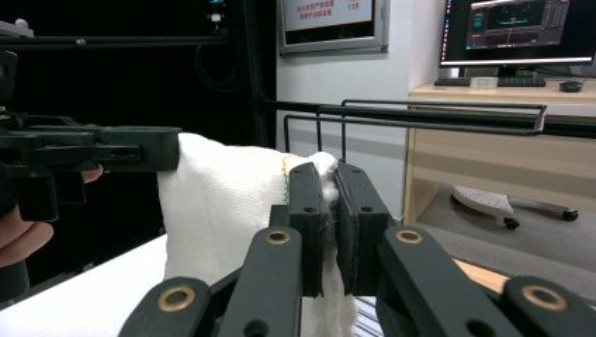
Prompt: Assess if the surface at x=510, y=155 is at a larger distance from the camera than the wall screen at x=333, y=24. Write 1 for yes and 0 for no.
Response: 0

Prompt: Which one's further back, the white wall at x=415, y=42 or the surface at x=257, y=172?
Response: The white wall at x=415, y=42

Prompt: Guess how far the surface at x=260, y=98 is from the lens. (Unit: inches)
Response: 61.6 inches

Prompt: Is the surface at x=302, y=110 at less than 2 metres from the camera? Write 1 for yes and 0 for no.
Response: 1

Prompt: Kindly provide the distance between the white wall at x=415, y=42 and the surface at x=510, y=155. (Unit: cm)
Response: 61.5 centimetres

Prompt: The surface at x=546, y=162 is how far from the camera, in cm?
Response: 116.1 centimetres

